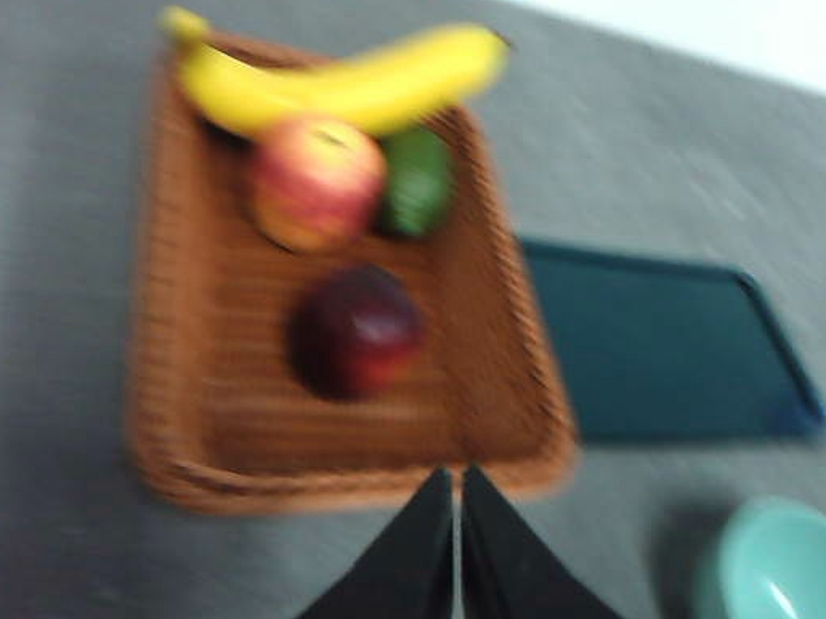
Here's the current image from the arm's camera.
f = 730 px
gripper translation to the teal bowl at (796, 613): 193 mm to the right, 237 mm down, 228 mm forward
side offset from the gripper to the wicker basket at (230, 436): 106 mm to the left
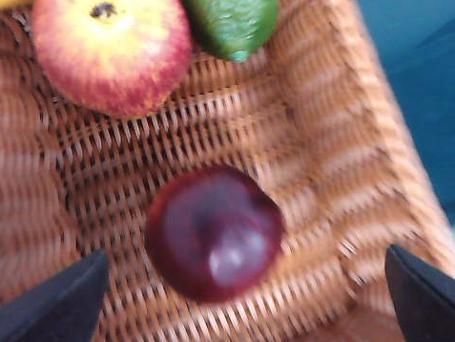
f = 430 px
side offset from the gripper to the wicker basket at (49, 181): 101 mm to the left
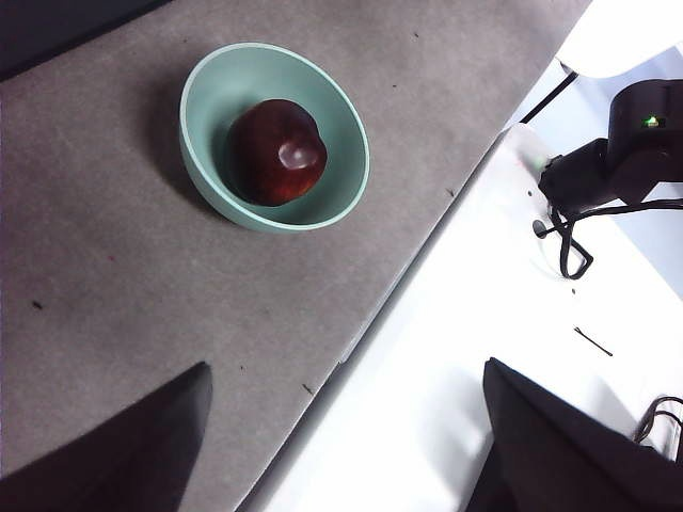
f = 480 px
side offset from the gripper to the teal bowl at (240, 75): 70 mm to the left
